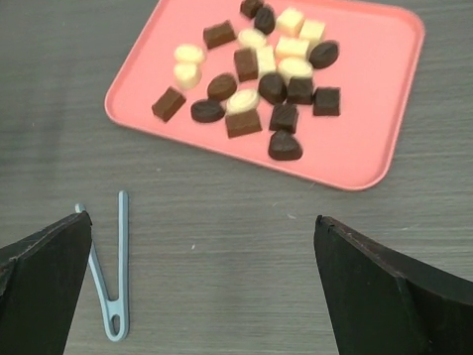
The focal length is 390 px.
If the robot kept only the right half of the image, would the part of the pink tray located at x=349, y=148 still be visible?

yes

Is the pink tray located at x=349, y=148 closer to the image's right edge than to its left edge?

yes

